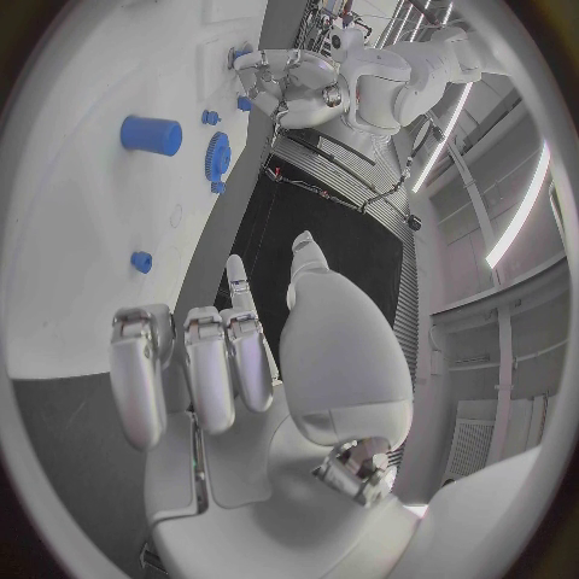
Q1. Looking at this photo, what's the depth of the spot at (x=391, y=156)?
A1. Approx. 208.1 centimetres.

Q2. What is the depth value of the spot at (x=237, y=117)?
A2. Approx. 21.2 centimetres.

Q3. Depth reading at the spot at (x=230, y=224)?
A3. Approx. 46.1 centimetres.

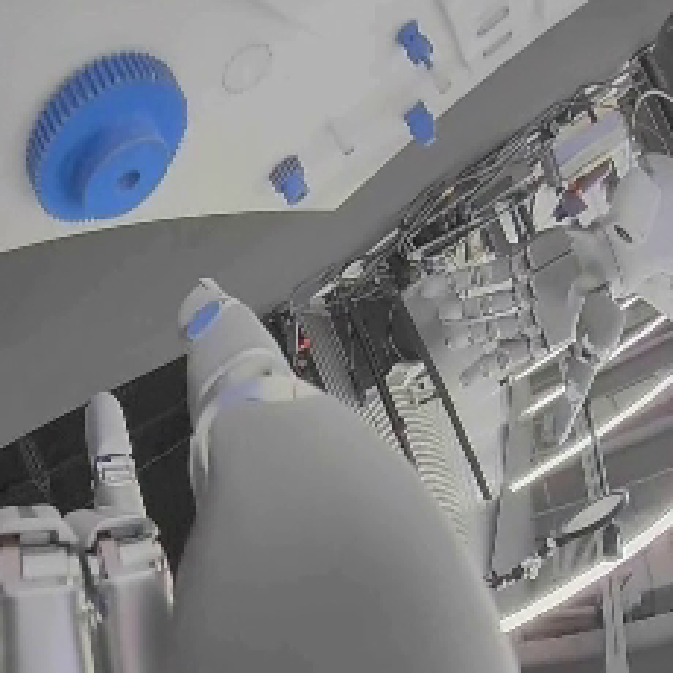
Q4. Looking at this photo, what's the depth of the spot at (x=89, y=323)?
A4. Approx. 24.9 centimetres.

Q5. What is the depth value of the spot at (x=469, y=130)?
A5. Approx. 47.5 centimetres.

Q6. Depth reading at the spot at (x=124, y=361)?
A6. Approx. 38.8 centimetres.

